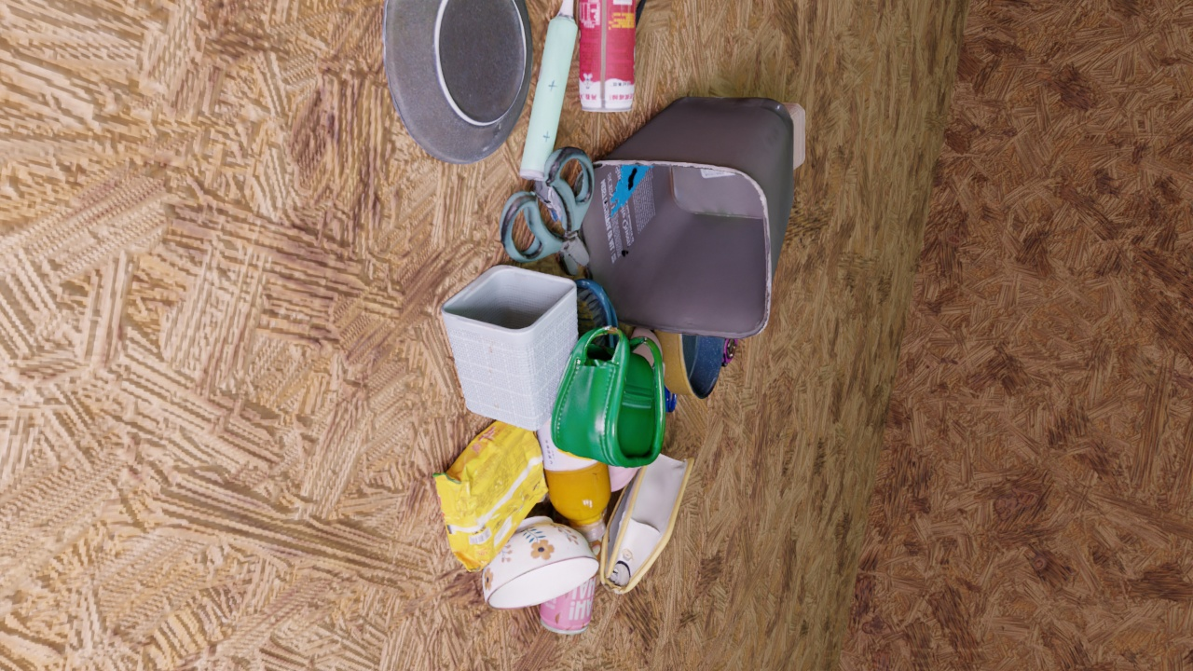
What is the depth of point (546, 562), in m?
0.804
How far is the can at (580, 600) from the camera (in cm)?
93.2
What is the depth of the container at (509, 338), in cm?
74.3
